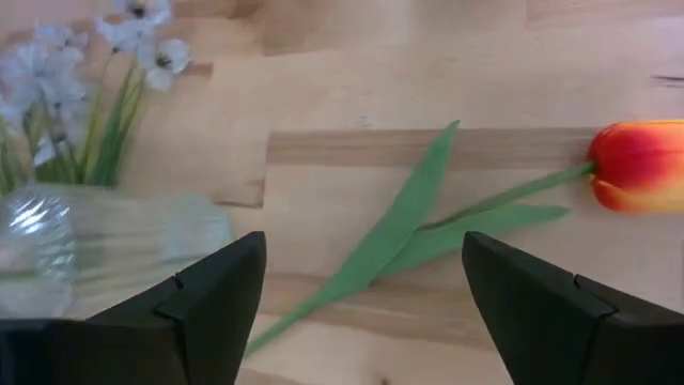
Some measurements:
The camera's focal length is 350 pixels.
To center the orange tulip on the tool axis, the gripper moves 9.7 cm right and 2.0 cm up.
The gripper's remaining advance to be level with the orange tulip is 2.3 cm.
